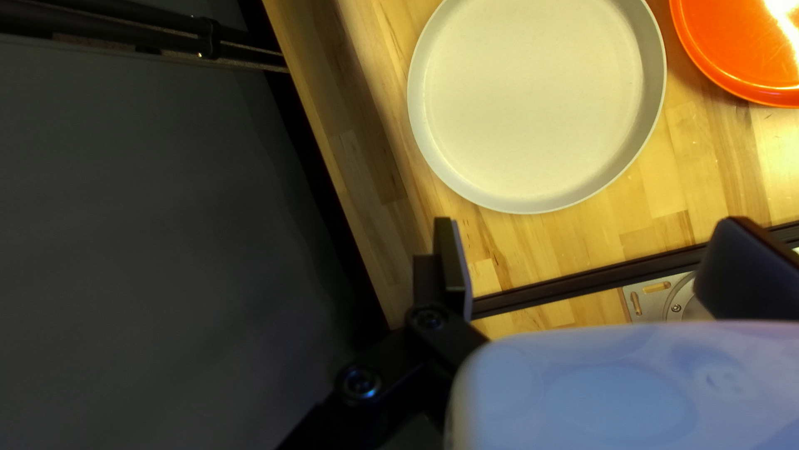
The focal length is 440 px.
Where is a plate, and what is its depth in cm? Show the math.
Location: (537, 75)
Endpoints: (408, 106), (660, 106)
Size in pixels = 660 − 408 = 252 px
Actual size ≈ 24.8 cm
Depth = focal length × actual size ÷ size in pixels = 440 × 24.8 ÷ 252 = 43.3 cm
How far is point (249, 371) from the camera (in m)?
0.476
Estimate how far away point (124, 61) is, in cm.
43.7
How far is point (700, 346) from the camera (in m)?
0.074
